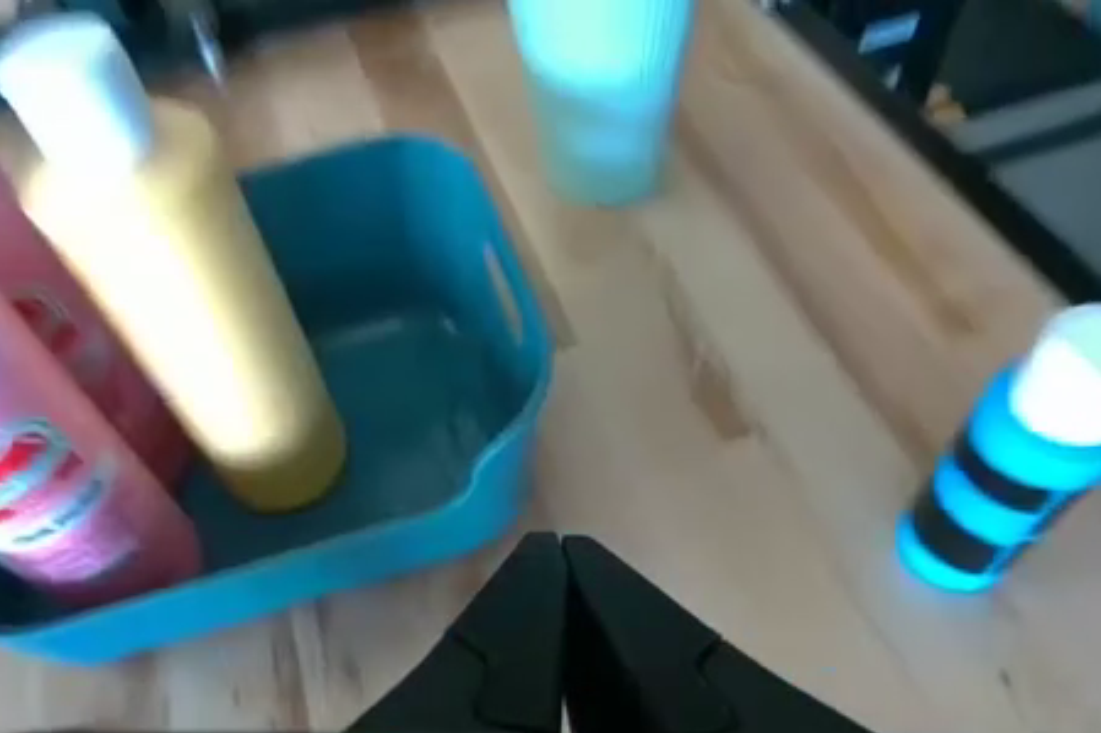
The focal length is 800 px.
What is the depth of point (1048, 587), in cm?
24.6
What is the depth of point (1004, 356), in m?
0.297
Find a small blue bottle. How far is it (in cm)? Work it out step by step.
Position in the image: (1048, 440)
Edges: (987, 395), (1088, 492)
Span in pixels = √((1088 - 987)² + (492 - 395)²) = 140 px
Actual span ≈ 3.3 cm
Distance from the camera = focal length × actual span / span in pixels = 800 × 3.3 / 140 = 18.9 cm
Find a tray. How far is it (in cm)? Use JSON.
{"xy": [393, 256], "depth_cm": 31.2}
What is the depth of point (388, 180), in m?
0.290
